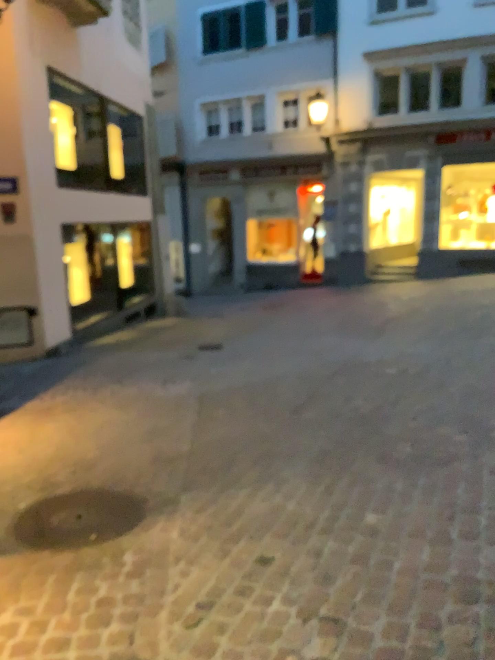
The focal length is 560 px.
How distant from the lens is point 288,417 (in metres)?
4.45

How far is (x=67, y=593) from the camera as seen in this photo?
7.59ft

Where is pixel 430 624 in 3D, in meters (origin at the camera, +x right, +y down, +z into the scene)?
(0.63, 1.03, 1.90)

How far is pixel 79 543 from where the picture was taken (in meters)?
2.73

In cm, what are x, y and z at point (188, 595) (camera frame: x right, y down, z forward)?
(-23, 110, 224)

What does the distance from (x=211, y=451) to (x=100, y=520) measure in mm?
1091

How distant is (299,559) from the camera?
240 cm

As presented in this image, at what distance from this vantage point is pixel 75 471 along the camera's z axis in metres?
3.65

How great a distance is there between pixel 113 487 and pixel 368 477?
152 cm

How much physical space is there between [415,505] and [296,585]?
845 mm

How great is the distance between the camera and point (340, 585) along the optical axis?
2.17 m

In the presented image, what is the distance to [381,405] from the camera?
175 inches

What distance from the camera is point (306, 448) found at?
3734mm

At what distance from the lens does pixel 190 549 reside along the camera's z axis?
2604 mm

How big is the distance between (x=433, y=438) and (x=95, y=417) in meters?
2.79

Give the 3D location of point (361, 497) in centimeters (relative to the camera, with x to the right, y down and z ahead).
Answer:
(60, 91, 292)
